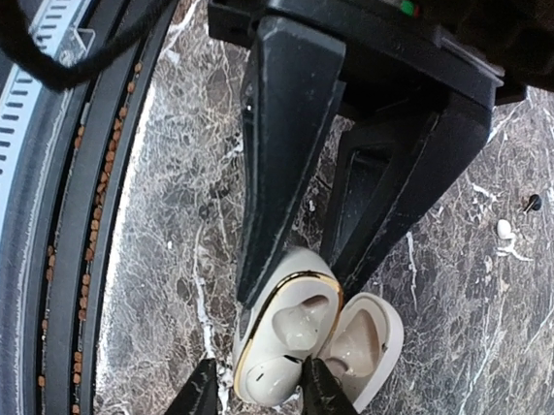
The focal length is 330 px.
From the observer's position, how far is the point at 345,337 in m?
0.091

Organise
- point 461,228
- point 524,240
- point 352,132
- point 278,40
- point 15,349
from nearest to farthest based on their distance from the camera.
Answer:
1. point 278,40
2. point 352,132
3. point 15,349
4. point 461,228
5. point 524,240

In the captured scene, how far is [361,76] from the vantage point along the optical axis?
0.086m

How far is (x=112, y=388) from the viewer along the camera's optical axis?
0.637 feet

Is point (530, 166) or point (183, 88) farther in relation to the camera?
point (530, 166)

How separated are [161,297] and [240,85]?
6.50 inches

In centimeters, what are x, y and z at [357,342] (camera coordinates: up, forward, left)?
(-3.8, 8.7, -2.3)

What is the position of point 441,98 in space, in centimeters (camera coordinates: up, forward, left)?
(2.9, 7.8, -4.4)

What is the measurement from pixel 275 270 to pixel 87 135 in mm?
195

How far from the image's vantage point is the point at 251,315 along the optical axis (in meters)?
0.095

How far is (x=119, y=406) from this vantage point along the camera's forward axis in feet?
0.634

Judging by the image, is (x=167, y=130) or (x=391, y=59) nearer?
(x=391, y=59)

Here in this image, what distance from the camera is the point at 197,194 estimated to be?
22.6cm

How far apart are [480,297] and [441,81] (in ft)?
0.911

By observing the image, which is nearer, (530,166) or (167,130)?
(167,130)

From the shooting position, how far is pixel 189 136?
22.9cm

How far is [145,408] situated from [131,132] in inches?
7.97

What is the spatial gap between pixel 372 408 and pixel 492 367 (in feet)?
0.487

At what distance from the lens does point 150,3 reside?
23.2 cm

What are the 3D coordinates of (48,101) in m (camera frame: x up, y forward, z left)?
(0.082, 0.204, 0.175)

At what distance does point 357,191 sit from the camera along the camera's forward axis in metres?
0.122

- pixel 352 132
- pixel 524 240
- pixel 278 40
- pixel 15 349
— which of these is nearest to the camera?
pixel 278 40

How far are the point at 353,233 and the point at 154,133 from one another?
0.582 feet
